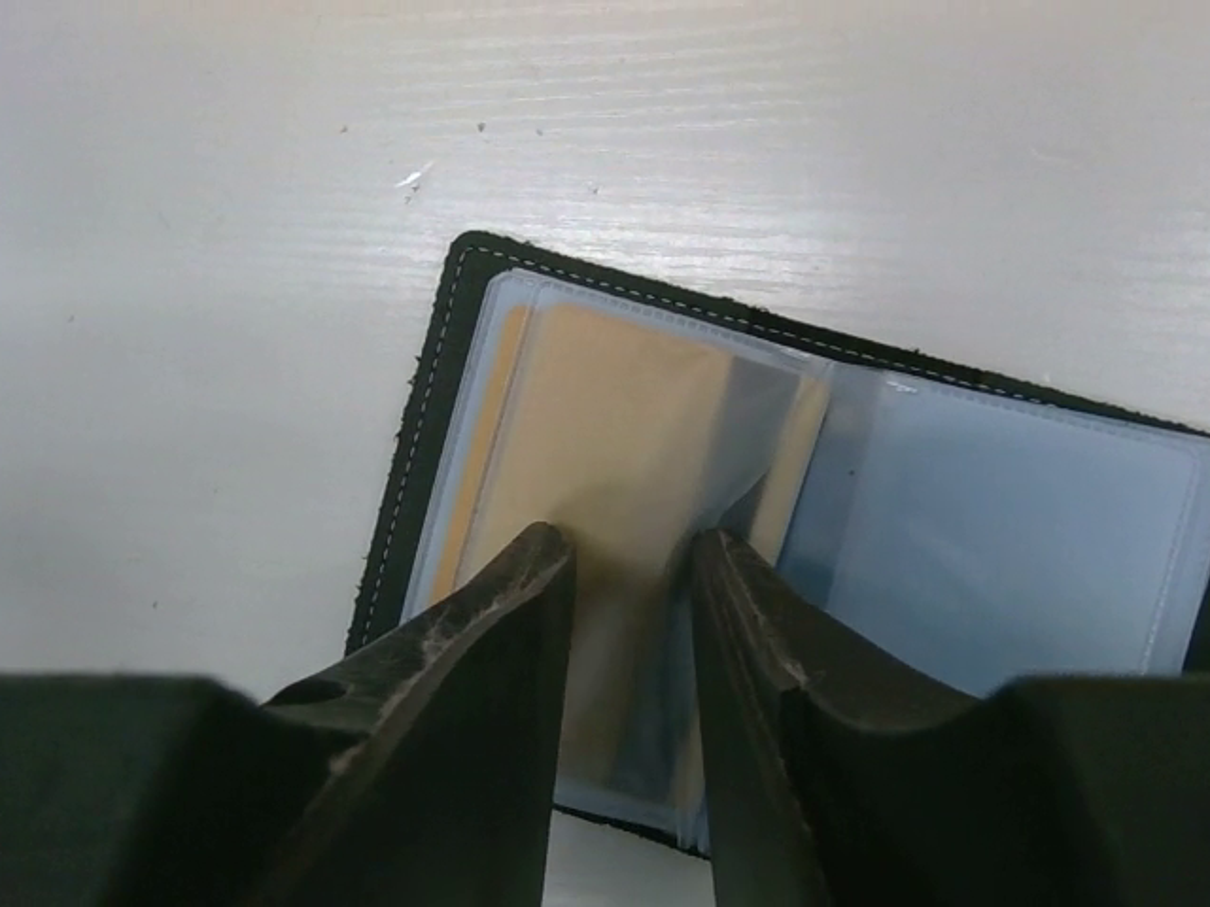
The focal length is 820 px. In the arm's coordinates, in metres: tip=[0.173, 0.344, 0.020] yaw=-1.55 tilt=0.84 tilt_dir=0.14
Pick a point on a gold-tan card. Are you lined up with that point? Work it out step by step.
Gold-tan card: pixel (624, 416)
Going straight down, the gripper lands at: (635, 546)
Error right in the picture ≈ -0.003 m
Error up in the picture ≈ 0.024 m
Picture right, in the arm's axes = (cos(yaw), sin(yaw)) = (cos(-1.55), sin(-1.55)) = (0.021, -1.000)
Picture up, in the arm's axes = (-sin(yaw), cos(yaw)) = (1.000, 0.021)
Move = error right × picture right + error up × picture up = -0.003 × (0.021, -1.000) + 0.024 × (1.000, 0.021) = (0.024, 0.004) m
Goal = tip + move = (0.173, 0.344) + (0.024, 0.004) = (0.197, 0.348) m
Length of the move = √(0.024² + 0.004²) = 0.024 m
Lined up (within 0.02 m)? 0.024 ≥ 0.02, so no
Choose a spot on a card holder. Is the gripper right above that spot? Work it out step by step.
Card holder: pixel (1023, 530)
Going straight down, the gripper lands at: (635, 546)
Error right in the picture ≈ 0.071 m
Error up in the picture ≈ 0.005 m
Picture right, in the arm's axes = (cos(yaw), sin(yaw)) = (cos(-1.55), sin(-1.55)) = (0.021, -1.000)
Picture up, in the arm's axes = (-sin(yaw), cos(yaw)) = (1.000, 0.021)
Move = error right × picture right + error up × picture up = 0.071 × (0.021, -1.000) + 0.005 × (1.000, 0.021) = (0.006, -0.071) m
Goal = tip + move = (0.173, 0.344) + (0.006, -0.071) = (0.179, 0.273) m
Length of the move = √(0.006² + (-0.071)²) = 0.071 m
Lined up (within 0.02 m)? 0.071 ≥ 0.02, so no
